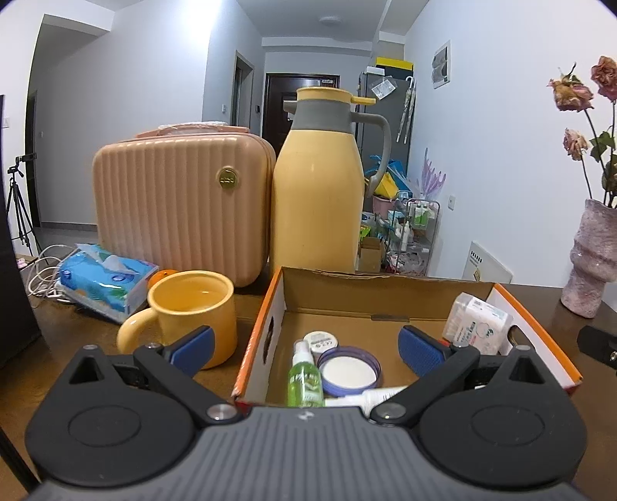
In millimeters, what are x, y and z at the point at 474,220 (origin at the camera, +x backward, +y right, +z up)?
(-1368, 905, 199)

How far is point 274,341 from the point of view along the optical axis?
32.3 centimetres

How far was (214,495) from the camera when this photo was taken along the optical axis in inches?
1.34

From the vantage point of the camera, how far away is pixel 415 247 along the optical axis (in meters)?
2.01

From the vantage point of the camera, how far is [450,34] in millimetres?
1424

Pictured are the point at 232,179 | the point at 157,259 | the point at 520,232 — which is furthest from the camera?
the point at 520,232

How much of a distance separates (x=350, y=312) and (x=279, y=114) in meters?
4.51

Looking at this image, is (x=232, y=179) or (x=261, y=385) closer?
(x=261, y=385)

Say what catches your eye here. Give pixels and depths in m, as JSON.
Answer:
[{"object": "yellow mug", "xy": [193, 312], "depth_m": 0.255}]

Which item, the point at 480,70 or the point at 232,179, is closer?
the point at 232,179

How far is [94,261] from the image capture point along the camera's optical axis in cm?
32.9

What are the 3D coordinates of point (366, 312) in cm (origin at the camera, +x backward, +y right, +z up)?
(-39.9, 8.4, -7.8)

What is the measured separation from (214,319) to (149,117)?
2846 mm

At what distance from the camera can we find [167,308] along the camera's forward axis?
30.3 centimetres

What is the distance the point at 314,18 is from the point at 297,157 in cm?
381.1

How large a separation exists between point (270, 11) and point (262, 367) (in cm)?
395.1

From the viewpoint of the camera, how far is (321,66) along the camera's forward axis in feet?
12.52

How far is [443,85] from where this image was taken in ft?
5.60
